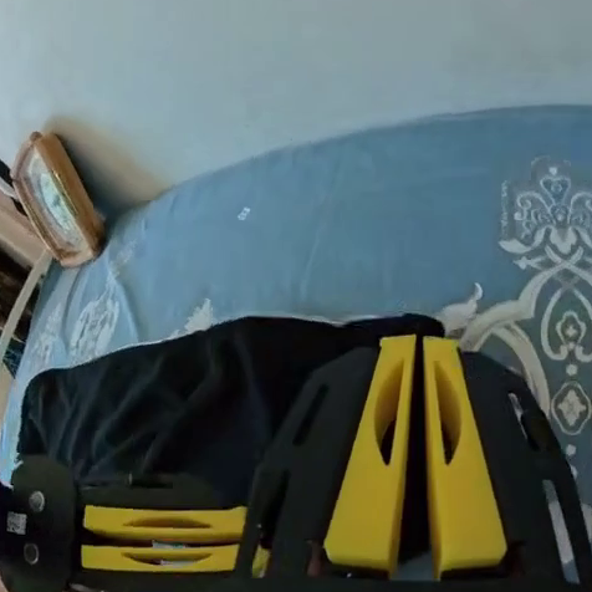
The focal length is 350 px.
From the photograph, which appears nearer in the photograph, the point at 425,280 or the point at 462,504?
the point at 462,504

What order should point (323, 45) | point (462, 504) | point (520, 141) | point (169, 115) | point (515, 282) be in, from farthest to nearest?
point (169, 115) > point (323, 45) > point (520, 141) > point (515, 282) > point (462, 504)

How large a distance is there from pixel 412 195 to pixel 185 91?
18.67 inches

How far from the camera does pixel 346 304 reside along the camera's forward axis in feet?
1.02

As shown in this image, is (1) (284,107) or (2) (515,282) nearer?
(2) (515,282)

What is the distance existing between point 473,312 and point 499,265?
0.156 feet

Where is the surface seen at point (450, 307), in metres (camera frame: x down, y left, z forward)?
(0.007, -0.118, 0.250)

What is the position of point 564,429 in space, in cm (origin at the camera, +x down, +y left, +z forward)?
(8.0, -16.0, 15.8)

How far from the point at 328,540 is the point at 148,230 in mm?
770

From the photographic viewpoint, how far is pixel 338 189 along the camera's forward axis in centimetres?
41.2

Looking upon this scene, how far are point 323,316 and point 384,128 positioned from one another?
0.29 meters

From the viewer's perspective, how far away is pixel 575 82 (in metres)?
0.28

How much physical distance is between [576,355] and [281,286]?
28.5 centimetres

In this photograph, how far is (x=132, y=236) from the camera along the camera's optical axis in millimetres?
781

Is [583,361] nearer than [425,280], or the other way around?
[583,361]

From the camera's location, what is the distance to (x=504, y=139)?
0.32 metres

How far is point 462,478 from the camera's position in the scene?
6.0 cm

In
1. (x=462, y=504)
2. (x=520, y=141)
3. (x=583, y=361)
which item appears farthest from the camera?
(x=520, y=141)

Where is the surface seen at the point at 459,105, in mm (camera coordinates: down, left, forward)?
(-254, -189, 385)

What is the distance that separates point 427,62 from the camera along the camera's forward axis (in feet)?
1.22

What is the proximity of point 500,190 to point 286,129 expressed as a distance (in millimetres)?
383

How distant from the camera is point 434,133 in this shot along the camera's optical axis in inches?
15.08

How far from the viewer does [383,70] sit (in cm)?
41.3
